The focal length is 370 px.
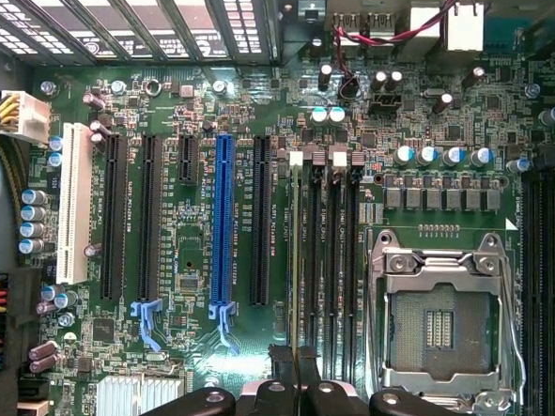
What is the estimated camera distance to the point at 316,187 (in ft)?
0.665

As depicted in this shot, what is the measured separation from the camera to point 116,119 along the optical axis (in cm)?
21.3

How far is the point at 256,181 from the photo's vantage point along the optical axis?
203 millimetres

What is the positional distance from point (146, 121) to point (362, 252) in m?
0.142

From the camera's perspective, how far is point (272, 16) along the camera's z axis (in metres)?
0.166

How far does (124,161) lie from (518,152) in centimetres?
21.9

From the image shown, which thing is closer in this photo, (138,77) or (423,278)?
(423,278)

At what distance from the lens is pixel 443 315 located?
0.640ft

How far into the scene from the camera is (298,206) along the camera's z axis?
20.5 centimetres

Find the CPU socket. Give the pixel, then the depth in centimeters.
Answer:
(442,324), 19.5 centimeters

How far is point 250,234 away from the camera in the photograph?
0.205m

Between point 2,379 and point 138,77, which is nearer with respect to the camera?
point 2,379

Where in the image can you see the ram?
(295, 257)

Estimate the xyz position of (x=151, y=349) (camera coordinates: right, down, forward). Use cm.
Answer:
(-7.0, 7.9, 20.4)

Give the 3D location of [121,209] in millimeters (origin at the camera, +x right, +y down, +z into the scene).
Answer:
(-88, 1, 207)

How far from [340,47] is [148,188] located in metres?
0.128

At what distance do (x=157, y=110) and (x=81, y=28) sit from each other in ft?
0.173

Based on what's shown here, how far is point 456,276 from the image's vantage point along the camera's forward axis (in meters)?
0.192
